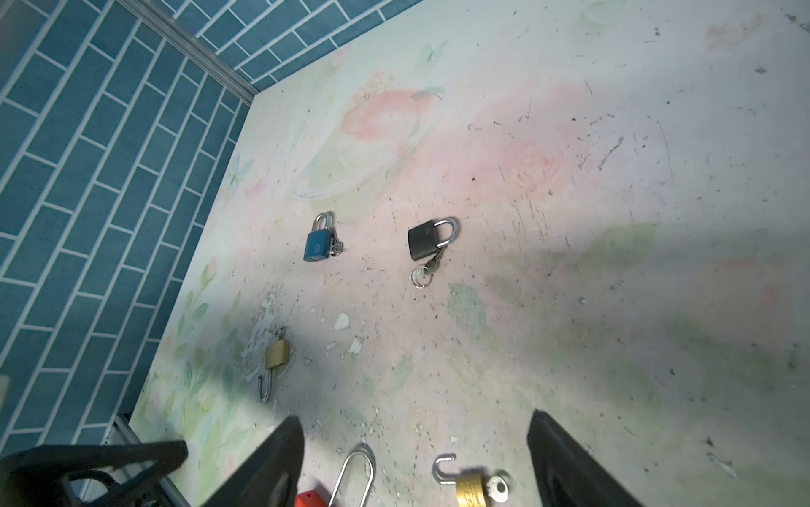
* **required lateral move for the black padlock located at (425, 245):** right
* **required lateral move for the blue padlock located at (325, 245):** left
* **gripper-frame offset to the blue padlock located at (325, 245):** left by 4.2 inches, down by 2.1 inches, forward by 10.7 inches
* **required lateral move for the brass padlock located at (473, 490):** right
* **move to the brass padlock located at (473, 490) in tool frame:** right by 1.7 inches, down by 5.1 inches, forward by 1.9 inches
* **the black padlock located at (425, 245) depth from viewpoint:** 10.8 inches
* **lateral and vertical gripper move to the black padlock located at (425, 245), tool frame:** right by 0.7 inches, down by 0.8 inches
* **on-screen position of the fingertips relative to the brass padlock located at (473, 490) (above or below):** above
